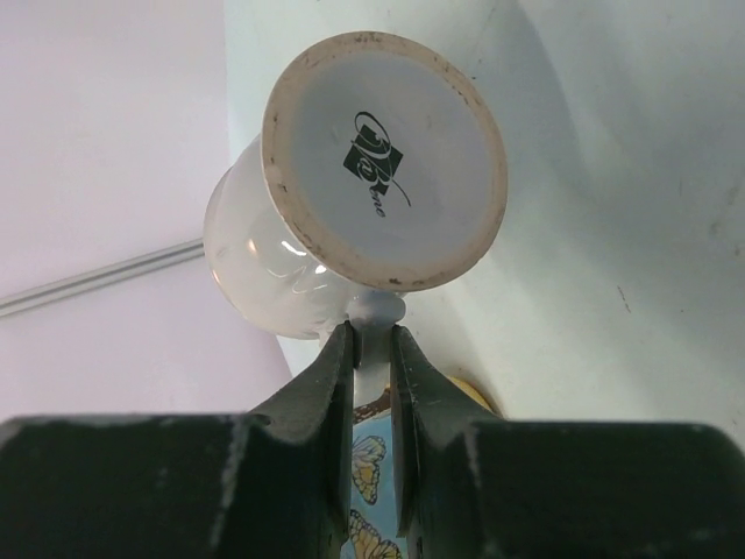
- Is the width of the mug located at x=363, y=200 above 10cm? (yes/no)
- No
